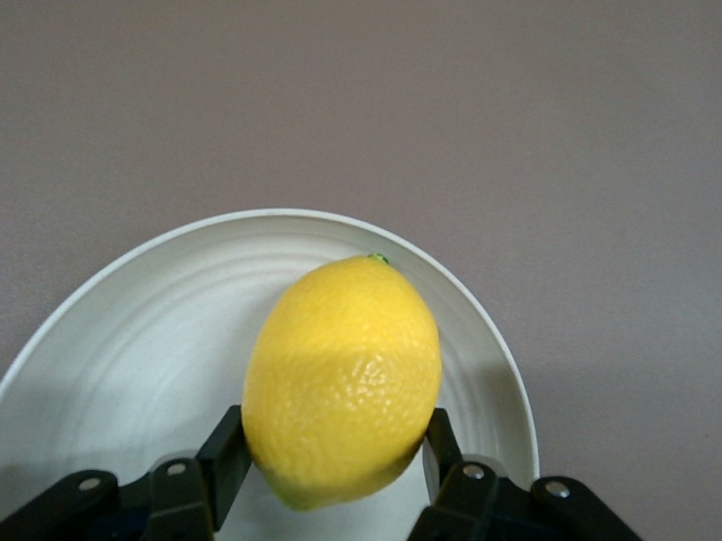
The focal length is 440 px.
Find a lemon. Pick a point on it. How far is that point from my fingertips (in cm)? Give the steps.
Where the fingertips would meet: pixel (337, 440), depth: about 16.4 cm
Lemon: pixel (343, 378), depth: about 12.2 cm
Forward = object depth - fingertip depth = 12.2 - 16.4 = -4.2 cm
Right of the fingertips: about 0.4 cm
Down from the fingertips: about -3.4 cm
Straight-line distance = sqrt(forward^2 + right^2 + down^2) = sqrt((-4.2)^2 + 0.4^2 + (-3.4)^2) = 5.4 cm
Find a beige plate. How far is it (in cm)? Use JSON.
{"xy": [134, 326], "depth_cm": 15.6}
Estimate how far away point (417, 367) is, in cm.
13.3
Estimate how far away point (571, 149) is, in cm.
26.0
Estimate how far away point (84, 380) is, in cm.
14.7
